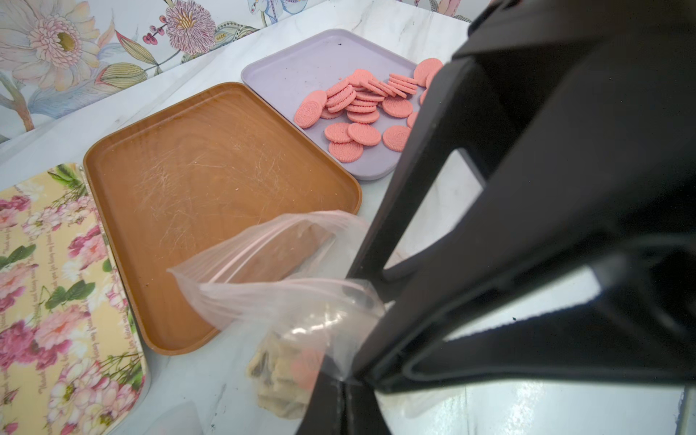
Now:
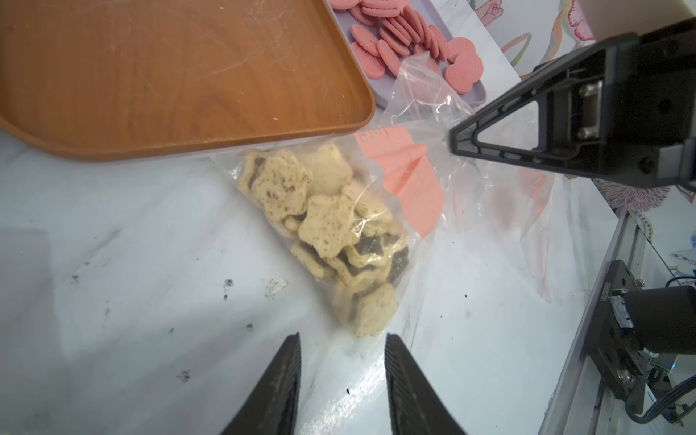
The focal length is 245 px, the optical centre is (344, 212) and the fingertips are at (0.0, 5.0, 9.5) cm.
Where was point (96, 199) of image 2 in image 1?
[209, 369]
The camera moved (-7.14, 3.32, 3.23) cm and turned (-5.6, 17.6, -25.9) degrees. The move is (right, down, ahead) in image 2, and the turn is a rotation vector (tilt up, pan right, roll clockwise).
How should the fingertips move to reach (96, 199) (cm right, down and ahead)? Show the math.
In image 1: (209, 369)
Lens distortion: small, but non-square pixels can throw off triangulation
Estimated depth ≈ 11.4 cm
Right of the camera = (x - centre x) × depth / focal length = (96 - 344) × 11.4 / 245 = -11.5 cm
Down from the camera = (y - centre y) × depth / focal length = (199 - 212) × 11.4 / 245 = -0.6 cm
Offset = (right, down, depth) - fingertips = (-11.5, -0.6, 11.4) - (0.0, 5.0, 9.5) = (-11.5, -5.6, 1.9) cm
Is that point where the fingertips would close? no
